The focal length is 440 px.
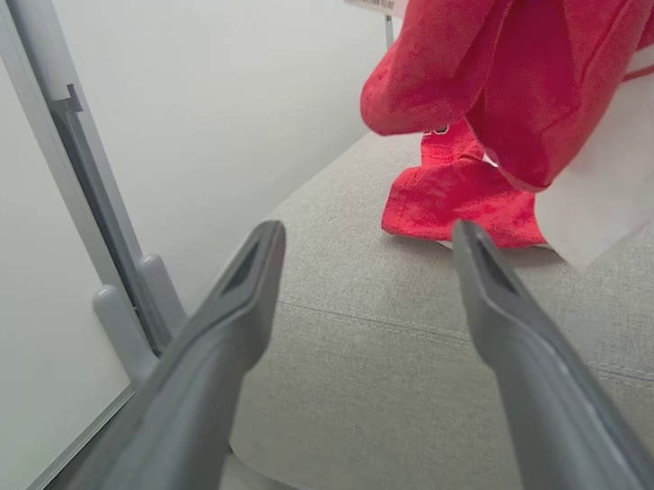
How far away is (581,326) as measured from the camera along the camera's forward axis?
0.284m

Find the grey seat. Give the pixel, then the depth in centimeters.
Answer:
(615, 359), 26.7 centimeters

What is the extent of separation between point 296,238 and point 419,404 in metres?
0.196

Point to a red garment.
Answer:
[525, 29]

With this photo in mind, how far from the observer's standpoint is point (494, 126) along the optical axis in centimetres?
19.6

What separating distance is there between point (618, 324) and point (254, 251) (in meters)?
0.282

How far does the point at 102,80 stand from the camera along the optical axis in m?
0.591

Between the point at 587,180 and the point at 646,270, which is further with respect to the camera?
the point at 646,270

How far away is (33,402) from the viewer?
1.919ft

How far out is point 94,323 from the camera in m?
0.644

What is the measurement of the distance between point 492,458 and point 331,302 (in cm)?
16.6

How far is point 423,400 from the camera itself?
1.071 feet

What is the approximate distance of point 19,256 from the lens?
1.784ft

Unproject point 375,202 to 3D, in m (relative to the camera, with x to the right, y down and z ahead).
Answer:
(0.052, -0.045, 0.455)

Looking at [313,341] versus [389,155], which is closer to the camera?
[313,341]

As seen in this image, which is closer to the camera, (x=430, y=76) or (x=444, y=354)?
(x=430, y=76)

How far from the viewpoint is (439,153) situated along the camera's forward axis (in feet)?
1.306

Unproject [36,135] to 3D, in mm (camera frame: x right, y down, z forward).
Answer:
(-336, -129, 535)

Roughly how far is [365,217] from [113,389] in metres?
0.484
